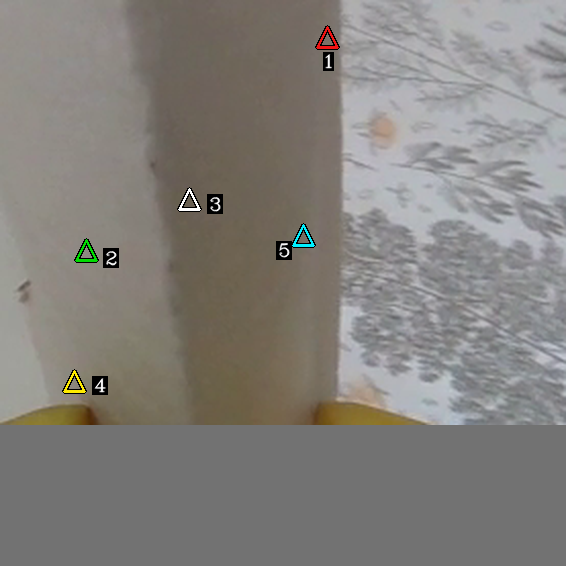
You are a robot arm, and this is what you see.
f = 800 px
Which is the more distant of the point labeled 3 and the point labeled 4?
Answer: point labeled 4
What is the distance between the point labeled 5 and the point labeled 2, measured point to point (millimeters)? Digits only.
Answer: 24
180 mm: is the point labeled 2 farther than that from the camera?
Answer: no
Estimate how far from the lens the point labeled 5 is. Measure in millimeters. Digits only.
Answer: 88
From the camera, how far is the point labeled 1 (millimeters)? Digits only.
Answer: 82
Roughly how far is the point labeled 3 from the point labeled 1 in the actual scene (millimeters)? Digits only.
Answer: 25
